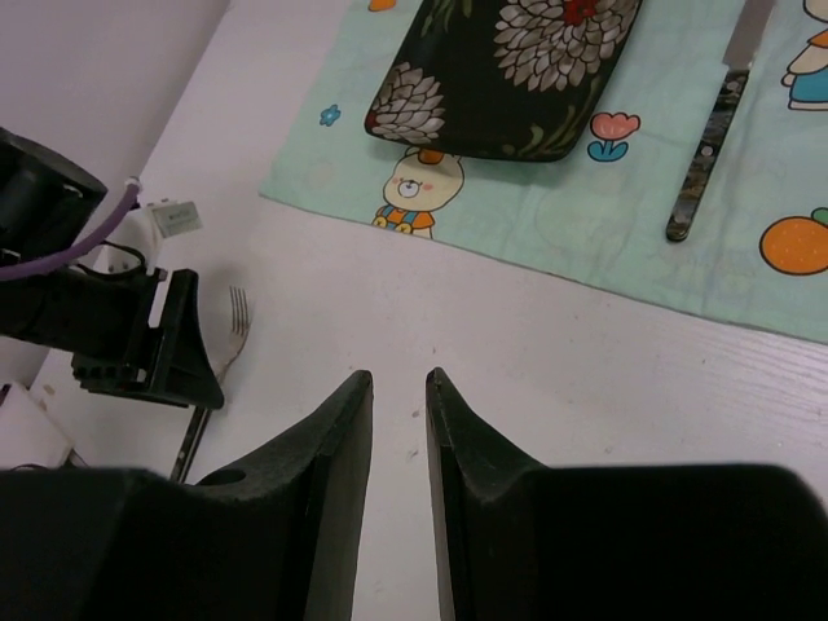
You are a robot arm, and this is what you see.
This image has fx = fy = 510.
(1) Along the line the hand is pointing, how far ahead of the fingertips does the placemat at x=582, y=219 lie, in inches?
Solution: Approx. 7.2 in.
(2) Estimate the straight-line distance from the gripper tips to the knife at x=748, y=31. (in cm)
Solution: Approx. 33.5 cm.
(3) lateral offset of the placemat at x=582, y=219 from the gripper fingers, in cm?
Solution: Right by 11.6 cm.
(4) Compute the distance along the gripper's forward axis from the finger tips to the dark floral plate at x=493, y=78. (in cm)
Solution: Approx. 32.0 cm.
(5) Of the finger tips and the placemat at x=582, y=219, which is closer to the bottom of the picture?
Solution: The finger tips.
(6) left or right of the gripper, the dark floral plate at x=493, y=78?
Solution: Right.
